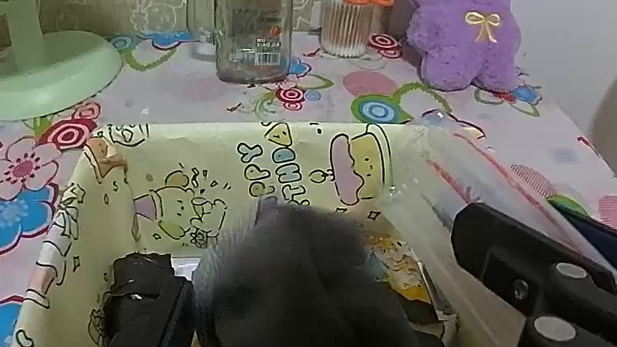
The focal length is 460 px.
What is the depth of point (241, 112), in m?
0.408
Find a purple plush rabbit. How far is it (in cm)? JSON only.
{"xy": [465, 7], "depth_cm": 42.4}
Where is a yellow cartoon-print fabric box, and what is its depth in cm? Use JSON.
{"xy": [240, 135], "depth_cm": 21.2}
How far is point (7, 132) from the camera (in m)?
0.375
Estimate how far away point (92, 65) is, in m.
0.436
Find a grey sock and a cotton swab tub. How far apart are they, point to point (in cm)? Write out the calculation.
Grey sock: at (292, 322), depth ≈ 7.8 cm
Cotton swab tub: at (345, 22), depth ≈ 47.8 cm
Gap across the image ≈ 20.1 cm
Depth gap = 47.8 − 7.8 = 40.0 cm
Distance = √(gap across the image² + depth gap²) = √(20.1² + 40.0²) = 44.8 cm
